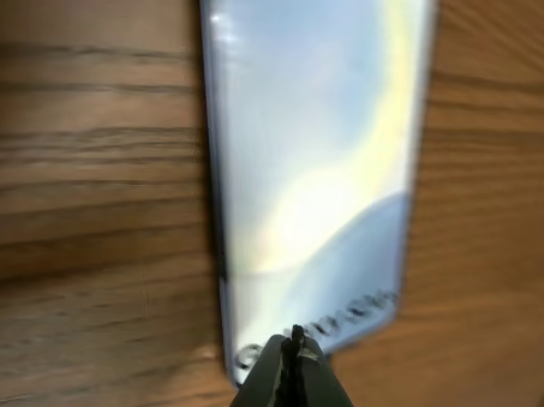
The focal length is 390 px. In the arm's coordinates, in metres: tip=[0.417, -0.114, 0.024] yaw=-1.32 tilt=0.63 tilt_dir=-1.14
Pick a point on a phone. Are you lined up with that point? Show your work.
Phone: pixel (317, 61)
Going straight down, the gripper lands at: (243, 308)
Error right in the picture ~ 0.024 m
Error up in the picture ~ 0.068 m
Picture right, in the arm's axes = (cos(yaw), sin(yaw)) = (cos(-1.32), sin(-1.32)) = (0.248, -0.969)
Picture up, in the arm's axes = (-sin(yaw), cos(yaw)) = (0.969, 0.248)
Move = error right * picture right + error up * picture up = 0.024 * (0.248, -0.969) + 0.068 * (0.969, 0.248) = (0.072, -0.006) m
New position = tip + move = (0.417, -0.114) + (0.072, -0.006) = (0.489, -0.120) m
Length of the move = sqrt(0.072**2 + (-0.006)**2) = 0.072 m
Lined up (within 0.02 m)? 0.072 >= 0.02, so no
